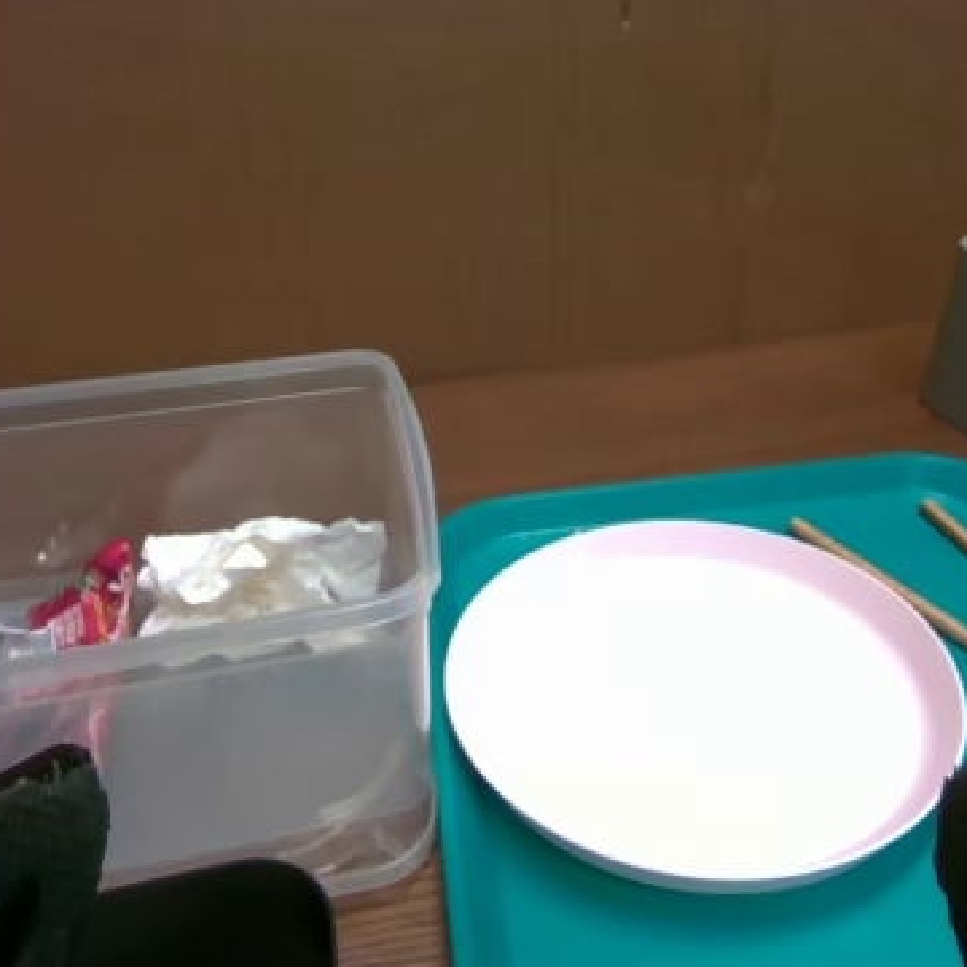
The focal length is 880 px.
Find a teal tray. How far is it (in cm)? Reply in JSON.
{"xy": [543, 911], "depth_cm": 26.5}
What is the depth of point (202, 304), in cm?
56.4
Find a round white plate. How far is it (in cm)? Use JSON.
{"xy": [705, 697], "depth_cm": 33.5}
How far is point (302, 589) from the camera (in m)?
0.34
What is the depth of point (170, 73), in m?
0.49
